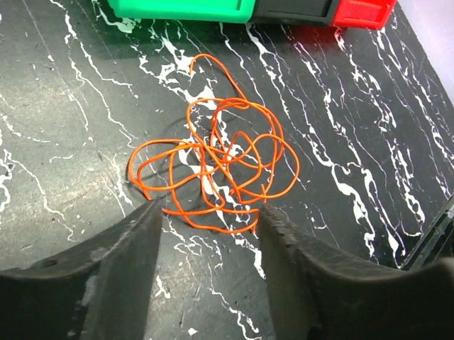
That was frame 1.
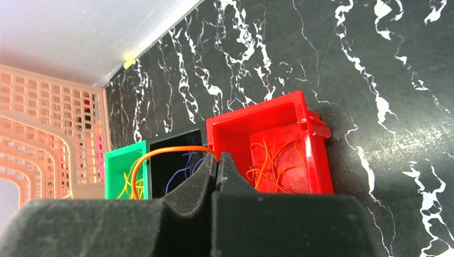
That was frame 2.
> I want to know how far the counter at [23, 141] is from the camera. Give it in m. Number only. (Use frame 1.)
0.172
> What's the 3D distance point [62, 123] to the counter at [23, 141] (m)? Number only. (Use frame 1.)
0.025
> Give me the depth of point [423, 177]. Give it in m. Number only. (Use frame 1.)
0.422
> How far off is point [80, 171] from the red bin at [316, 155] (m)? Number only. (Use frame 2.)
0.486
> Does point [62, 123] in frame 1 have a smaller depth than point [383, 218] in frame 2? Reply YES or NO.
YES
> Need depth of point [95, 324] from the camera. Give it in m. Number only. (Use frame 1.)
0.067
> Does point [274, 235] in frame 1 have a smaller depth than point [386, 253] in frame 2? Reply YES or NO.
YES
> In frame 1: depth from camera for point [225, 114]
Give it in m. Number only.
0.262
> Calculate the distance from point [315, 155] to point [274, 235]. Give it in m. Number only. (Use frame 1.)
0.216
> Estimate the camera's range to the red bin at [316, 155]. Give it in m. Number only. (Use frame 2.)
0.220
